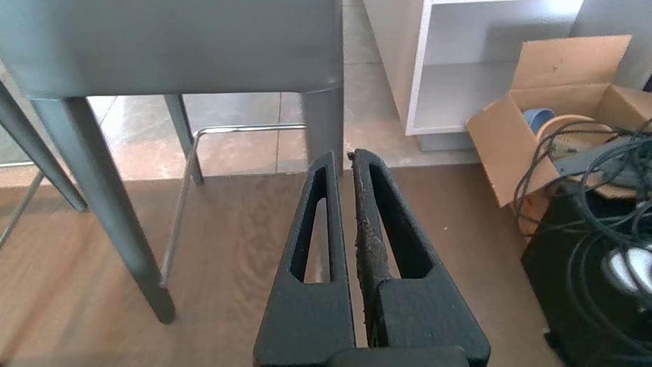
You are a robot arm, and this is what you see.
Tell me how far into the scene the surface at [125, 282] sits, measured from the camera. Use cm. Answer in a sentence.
Along the camera's viewing axis, the surface at [125, 282] is 86.4 cm out.

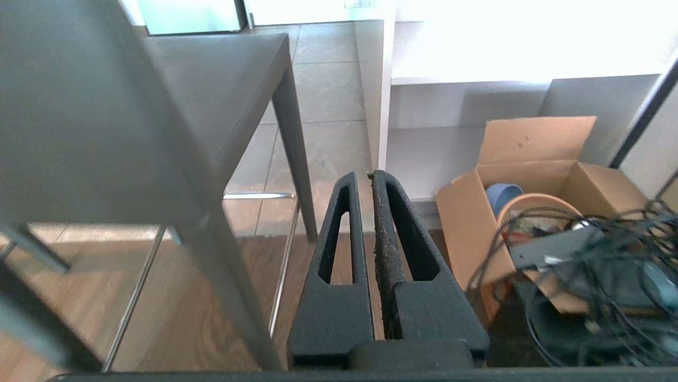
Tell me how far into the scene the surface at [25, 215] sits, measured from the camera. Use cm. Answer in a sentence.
Along the camera's viewing axis, the surface at [25, 215] is 29.2 cm out.

